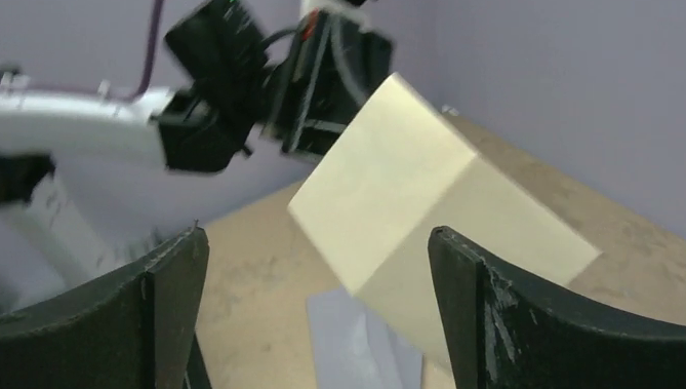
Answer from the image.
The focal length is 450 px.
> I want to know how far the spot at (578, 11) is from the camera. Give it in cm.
Around 67.3 cm
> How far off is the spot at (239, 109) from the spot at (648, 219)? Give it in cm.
Around 67.6 cm
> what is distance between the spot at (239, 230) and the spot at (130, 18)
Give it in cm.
Around 42.7 cm
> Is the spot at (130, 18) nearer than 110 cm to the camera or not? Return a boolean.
True
